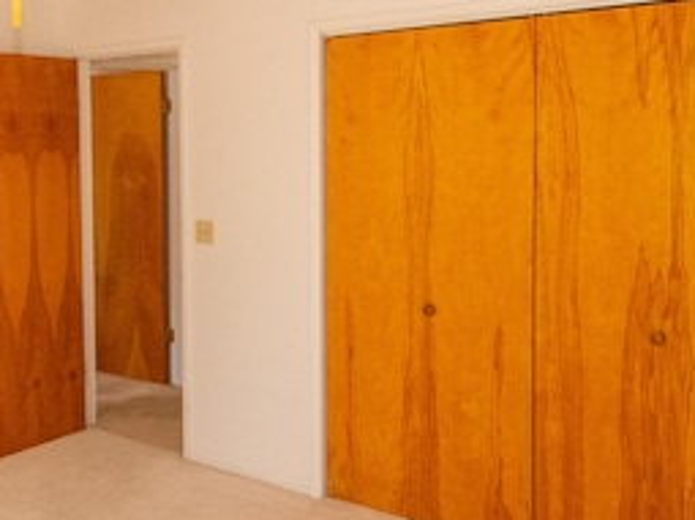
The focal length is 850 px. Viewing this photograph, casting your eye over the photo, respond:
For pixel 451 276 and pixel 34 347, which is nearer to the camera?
pixel 451 276

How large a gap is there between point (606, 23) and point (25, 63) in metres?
2.62

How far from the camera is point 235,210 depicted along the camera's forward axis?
3870 mm

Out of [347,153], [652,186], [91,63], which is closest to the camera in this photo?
[652,186]

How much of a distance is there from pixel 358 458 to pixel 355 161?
1254mm

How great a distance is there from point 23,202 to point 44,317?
61 cm

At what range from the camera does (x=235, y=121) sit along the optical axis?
12.5ft

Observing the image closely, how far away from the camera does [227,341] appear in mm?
3966

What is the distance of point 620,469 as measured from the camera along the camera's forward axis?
320 centimetres

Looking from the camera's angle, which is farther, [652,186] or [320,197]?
[320,197]

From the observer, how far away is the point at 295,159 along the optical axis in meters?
3.67

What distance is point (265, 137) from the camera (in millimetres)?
3736

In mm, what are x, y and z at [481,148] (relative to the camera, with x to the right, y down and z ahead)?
(482, -429, 3298)

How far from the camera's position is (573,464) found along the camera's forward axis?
3267 millimetres

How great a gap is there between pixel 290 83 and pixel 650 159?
4.75 ft

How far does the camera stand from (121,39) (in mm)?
4089

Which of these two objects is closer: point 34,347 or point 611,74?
point 611,74

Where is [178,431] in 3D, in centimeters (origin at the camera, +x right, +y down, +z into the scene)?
(-93, 92, 458)

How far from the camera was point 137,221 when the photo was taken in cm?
545

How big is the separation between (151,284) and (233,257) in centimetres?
175

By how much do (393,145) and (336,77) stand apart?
0.39m

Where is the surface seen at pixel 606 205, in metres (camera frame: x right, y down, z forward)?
(0.86, -0.20, 3.11)

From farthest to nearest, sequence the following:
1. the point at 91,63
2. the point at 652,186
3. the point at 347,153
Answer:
1. the point at 91,63
2. the point at 347,153
3. the point at 652,186
